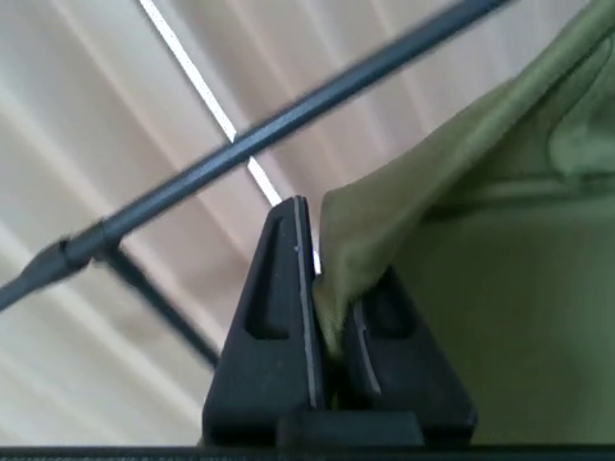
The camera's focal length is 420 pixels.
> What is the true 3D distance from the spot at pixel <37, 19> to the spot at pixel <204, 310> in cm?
48.2 cm
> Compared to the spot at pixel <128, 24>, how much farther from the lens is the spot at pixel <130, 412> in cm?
35.8 cm
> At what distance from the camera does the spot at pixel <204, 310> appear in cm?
71.3 cm
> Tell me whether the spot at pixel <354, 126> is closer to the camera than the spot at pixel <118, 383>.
yes
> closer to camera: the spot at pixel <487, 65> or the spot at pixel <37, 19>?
the spot at pixel <37, 19>
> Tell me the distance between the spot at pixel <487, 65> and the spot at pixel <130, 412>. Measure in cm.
89.2 cm
